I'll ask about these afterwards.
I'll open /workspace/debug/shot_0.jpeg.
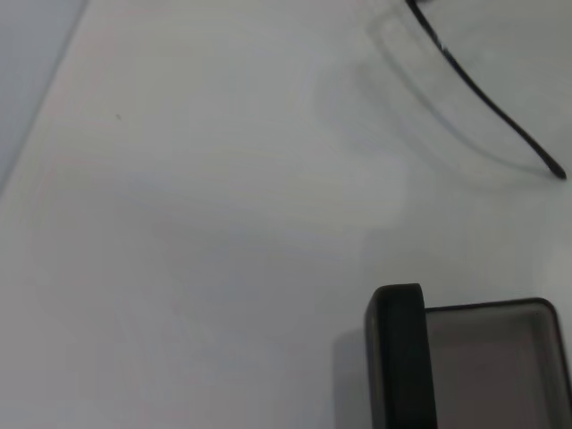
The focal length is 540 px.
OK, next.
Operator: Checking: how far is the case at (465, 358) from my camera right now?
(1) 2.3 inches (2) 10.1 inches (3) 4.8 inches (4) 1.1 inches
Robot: (2) 10.1 inches
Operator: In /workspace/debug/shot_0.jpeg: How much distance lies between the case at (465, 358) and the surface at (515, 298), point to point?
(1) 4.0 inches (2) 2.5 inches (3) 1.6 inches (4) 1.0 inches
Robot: (3) 1.6 inches
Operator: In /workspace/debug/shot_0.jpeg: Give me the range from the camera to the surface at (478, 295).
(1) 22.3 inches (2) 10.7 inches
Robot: (2) 10.7 inches
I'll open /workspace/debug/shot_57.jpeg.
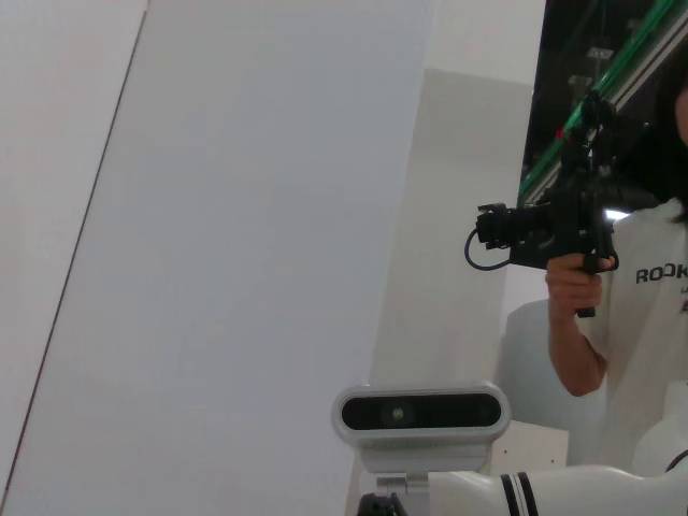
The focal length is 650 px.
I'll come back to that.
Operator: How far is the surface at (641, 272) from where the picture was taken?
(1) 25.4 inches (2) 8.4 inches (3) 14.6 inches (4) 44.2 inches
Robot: (4) 44.2 inches
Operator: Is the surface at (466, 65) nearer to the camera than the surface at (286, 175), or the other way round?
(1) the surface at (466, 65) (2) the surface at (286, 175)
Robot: (2) the surface at (286, 175)
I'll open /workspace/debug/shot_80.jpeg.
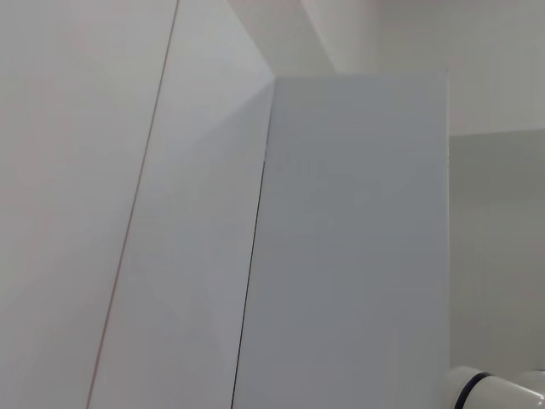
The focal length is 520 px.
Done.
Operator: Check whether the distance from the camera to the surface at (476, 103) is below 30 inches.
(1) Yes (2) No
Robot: (2) No
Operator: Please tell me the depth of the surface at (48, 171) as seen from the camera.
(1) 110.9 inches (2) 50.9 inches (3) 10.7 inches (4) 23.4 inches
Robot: (4) 23.4 inches
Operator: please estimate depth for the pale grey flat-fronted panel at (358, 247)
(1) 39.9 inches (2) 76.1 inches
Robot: (1) 39.9 inches
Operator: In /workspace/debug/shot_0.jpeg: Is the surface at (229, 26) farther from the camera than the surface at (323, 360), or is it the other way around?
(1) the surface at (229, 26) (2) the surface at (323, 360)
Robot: (1) the surface at (229, 26)
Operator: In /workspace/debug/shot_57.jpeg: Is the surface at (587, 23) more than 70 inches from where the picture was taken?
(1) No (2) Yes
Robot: (2) Yes
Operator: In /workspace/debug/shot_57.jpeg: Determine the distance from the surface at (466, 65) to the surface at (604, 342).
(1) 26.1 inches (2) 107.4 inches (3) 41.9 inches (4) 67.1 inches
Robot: (3) 41.9 inches
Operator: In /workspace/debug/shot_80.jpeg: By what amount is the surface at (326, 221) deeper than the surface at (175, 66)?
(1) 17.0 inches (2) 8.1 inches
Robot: (2) 8.1 inches
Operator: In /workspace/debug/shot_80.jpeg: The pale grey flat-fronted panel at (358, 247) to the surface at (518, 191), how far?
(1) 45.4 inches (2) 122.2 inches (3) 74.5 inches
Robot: (1) 45.4 inches
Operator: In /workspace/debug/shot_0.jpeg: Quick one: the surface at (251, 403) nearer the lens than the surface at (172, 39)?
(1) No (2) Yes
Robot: (2) Yes
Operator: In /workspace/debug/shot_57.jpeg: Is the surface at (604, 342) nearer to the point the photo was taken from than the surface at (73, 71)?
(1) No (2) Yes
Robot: (1) No
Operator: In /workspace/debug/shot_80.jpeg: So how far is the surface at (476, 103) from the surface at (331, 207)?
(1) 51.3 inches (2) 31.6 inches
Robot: (1) 51.3 inches
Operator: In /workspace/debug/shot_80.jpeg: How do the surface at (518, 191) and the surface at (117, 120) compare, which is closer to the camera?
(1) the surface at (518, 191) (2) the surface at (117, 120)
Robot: (2) the surface at (117, 120)
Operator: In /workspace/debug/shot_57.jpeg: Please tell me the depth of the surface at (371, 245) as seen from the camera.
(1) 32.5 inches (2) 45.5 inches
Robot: (1) 32.5 inches
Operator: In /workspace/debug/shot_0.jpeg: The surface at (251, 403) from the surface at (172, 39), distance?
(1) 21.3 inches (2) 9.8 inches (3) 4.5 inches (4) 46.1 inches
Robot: (2) 9.8 inches
